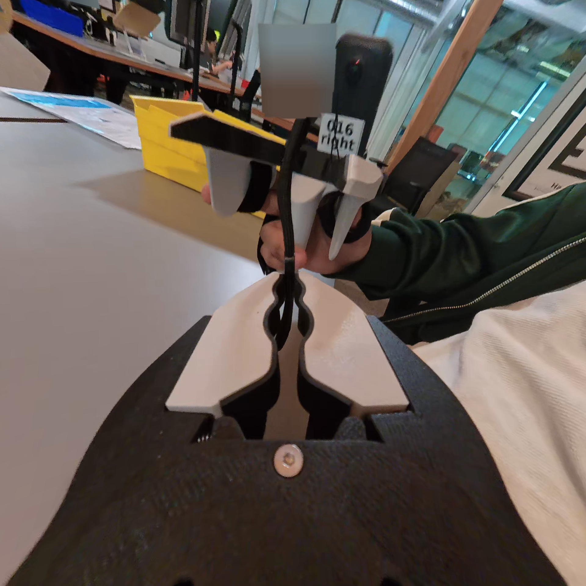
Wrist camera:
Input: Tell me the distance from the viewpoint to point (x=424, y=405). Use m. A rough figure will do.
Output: Somewhere near 0.06 metres.
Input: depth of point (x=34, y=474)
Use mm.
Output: Roughly 122 millimetres.
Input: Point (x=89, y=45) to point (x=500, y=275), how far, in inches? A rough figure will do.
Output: I get 104 inches.
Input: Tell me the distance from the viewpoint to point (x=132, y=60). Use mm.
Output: It's 1825 millimetres away.
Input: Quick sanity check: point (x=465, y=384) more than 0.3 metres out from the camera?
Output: No.
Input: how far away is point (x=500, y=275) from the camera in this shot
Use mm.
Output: Roughly 299 millimetres from the viewpoint.
